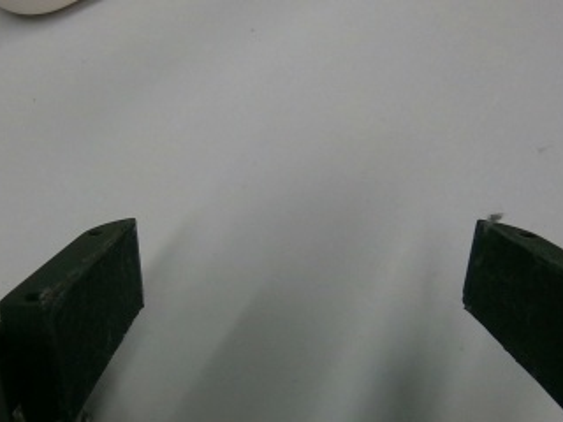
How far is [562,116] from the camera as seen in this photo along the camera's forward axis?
6.56 inches

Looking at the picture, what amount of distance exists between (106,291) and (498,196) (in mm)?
140

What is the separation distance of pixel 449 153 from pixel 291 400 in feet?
0.372

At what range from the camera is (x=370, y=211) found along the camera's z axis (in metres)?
0.146

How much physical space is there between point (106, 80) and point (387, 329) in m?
0.178

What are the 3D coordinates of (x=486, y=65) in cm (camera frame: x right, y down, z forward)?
(9.8, -7.0, 18.5)

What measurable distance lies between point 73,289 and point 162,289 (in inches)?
2.77

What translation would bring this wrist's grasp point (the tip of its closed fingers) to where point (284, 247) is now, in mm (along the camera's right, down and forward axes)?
(-5, 6, 26)

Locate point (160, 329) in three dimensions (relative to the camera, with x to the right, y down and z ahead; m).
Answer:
(-0.040, 0.040, 0.126)

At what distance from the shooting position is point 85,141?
6.78 inches

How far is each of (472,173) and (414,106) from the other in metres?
0.041

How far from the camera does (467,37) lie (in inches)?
7.75

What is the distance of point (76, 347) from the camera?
0.064m

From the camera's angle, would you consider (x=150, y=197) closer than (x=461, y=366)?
No

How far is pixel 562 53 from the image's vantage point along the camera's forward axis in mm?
187

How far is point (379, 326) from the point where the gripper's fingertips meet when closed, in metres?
0.040

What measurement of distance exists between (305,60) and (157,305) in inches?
5.40

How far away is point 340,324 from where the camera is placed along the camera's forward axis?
12.5cm

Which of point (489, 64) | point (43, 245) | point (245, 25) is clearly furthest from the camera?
point (245, 25)

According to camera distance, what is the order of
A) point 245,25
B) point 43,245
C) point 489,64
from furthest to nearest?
point 245,25, point 489,64, point 43,245

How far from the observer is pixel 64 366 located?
6.1 cm

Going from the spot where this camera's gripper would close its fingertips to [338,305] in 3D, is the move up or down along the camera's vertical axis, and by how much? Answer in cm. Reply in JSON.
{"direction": "down", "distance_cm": 2.4}

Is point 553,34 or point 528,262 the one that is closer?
point 528,262

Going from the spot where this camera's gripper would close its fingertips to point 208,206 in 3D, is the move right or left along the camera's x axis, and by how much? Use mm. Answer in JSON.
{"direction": "left", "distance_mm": 35}

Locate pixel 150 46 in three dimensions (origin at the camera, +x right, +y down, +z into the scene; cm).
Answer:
(-7.2, -9.0, 20.6)

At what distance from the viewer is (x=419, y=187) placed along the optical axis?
15.1 cm

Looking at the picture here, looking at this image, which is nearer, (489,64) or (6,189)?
(6,189)
